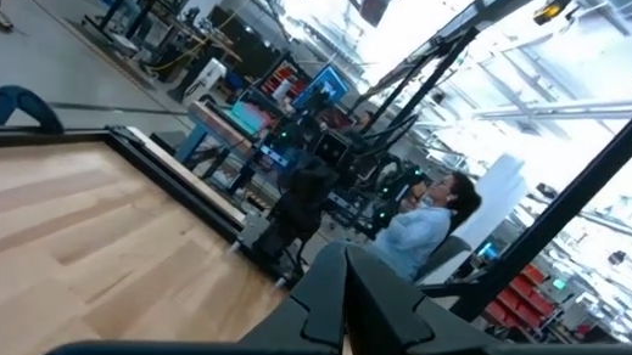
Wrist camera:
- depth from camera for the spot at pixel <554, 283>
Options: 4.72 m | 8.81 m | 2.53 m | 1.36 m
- 4.72 m
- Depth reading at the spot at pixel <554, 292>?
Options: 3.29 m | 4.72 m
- 4.72 m
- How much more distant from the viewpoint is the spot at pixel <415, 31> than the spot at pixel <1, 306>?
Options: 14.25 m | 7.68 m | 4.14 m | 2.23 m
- 4.14 m
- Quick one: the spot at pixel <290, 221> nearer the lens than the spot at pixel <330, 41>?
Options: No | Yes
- Yes
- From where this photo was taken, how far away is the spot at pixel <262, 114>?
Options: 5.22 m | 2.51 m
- 2.51 m
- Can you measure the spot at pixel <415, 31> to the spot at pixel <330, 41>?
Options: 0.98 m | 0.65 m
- 0.98 m
